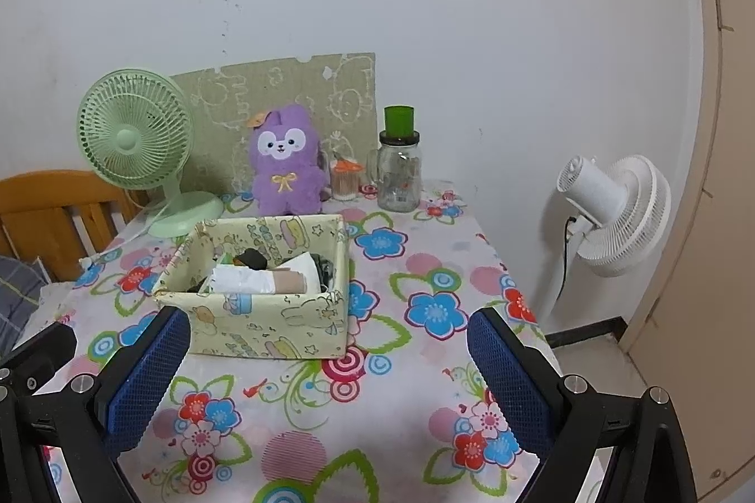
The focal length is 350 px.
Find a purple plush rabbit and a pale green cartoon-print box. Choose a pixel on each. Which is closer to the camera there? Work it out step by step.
Purple plush rabbit: at (288, 181), depth ≈ 61.2 cm
Pale green cartoon-print box: at (235, 325), depth ≈ 31.9 cm
Comparison: 31.9 < 61.2
Answer: pale green cartoon-print box
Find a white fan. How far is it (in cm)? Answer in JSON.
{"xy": [624, 204], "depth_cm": 52.4}
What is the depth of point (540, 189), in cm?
74.0
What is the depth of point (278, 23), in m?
0.599
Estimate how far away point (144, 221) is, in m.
0.675
